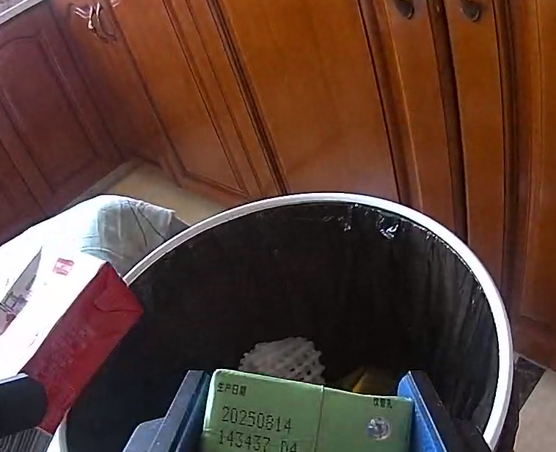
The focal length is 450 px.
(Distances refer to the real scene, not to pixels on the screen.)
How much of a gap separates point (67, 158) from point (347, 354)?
146.1cm

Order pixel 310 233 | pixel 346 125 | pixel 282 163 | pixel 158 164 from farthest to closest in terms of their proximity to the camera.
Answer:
pixel 158 164 > pixel 282 163 > pixel 346 125 > pixel 310 233

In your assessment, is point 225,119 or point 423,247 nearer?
point 423,247

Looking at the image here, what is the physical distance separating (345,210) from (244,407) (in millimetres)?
153

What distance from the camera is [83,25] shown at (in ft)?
3.65

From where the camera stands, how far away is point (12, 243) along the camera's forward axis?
0.41m

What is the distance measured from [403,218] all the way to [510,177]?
0.968ft

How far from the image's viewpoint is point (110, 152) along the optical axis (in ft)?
5.12

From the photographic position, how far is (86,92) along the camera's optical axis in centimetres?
142.4

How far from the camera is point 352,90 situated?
1.774ft

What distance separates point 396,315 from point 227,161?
2.434 feet

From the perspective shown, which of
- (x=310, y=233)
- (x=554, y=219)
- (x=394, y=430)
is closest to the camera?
(x=394, y=430)

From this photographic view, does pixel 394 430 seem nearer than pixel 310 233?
Yes

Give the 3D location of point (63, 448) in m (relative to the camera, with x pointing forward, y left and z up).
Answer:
(0.160, 0.093, -0.092)

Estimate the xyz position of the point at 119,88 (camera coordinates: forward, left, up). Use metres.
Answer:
(1.181, 0.448, 0.392)

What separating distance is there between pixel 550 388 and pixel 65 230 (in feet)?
2.19

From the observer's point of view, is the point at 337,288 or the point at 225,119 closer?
the point at 337,288

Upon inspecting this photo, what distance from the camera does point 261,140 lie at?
0.78 meters

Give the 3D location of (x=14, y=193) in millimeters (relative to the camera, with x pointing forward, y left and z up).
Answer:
(1371, 910, 129)

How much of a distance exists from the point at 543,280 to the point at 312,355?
36.3 cm

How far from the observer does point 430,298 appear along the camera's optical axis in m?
0.22

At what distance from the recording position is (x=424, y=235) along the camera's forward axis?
203 millimetres

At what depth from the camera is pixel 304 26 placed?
52.9 centimetres
